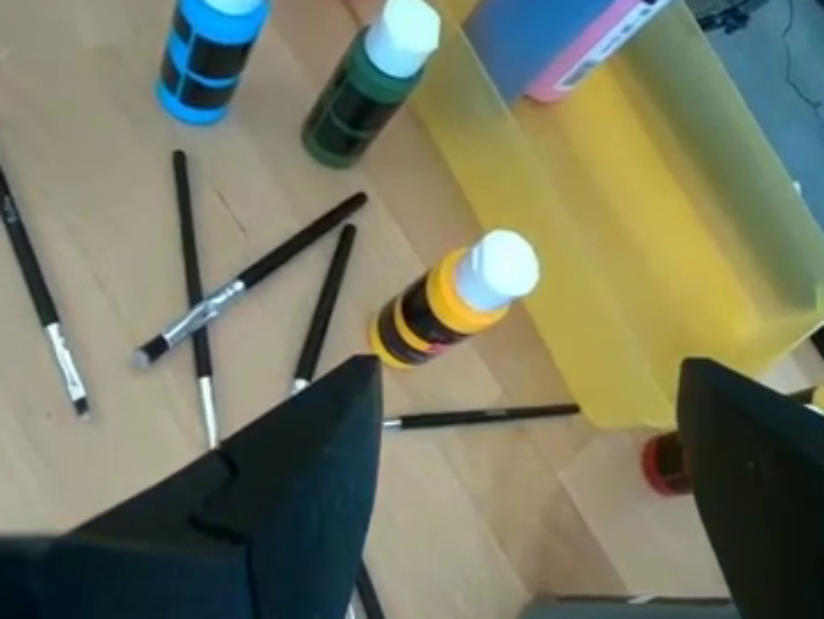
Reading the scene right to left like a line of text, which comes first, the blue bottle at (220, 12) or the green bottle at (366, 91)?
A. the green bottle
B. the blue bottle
A. the green bottle

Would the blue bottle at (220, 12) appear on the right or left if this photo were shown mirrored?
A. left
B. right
B. right

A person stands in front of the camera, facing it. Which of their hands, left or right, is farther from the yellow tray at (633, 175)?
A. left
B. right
B. right

